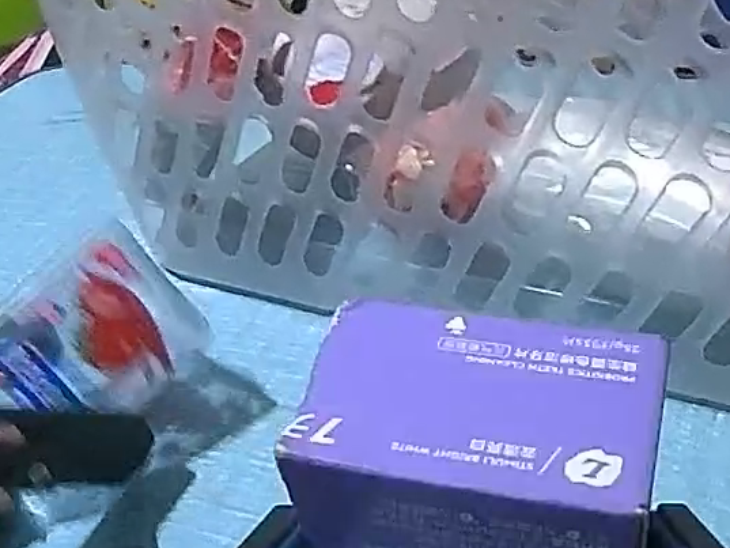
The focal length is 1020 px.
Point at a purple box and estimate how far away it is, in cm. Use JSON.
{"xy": [465, 469], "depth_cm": 12.3}
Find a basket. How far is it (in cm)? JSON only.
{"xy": [624, 52], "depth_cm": 18.7}
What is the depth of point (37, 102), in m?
0.469
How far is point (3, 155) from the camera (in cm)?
42.0
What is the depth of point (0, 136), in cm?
44.0
